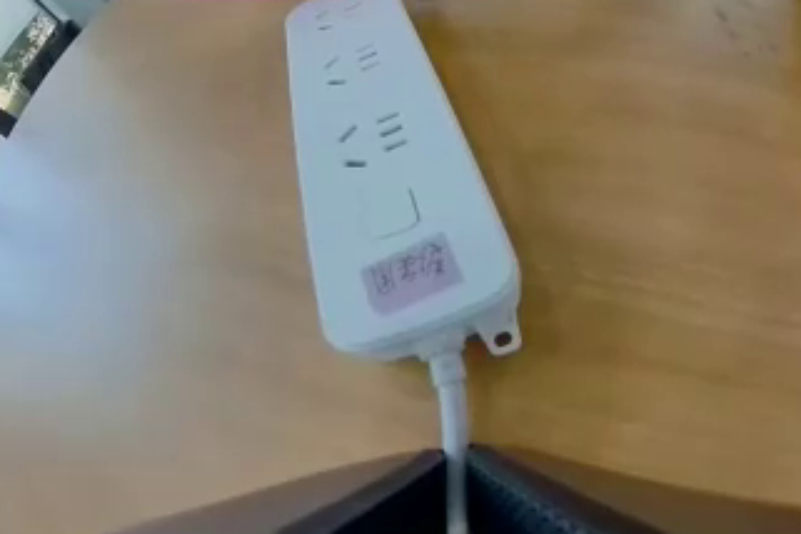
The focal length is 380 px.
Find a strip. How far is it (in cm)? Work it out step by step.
Pixel: (380, 173)
Opposite edges: (301, 221), (488, 189)
Apparent span = sqrt((488 - 301)^2 + (221 - 189)^2) = 190 px
Real span ≈ 5.6 cm
Distance = focal length * real span / apparent span = 380 * 5.6 / 190 = 11.2 cm
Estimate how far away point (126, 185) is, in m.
0.192
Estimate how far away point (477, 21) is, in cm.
16.5
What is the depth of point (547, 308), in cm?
11.3
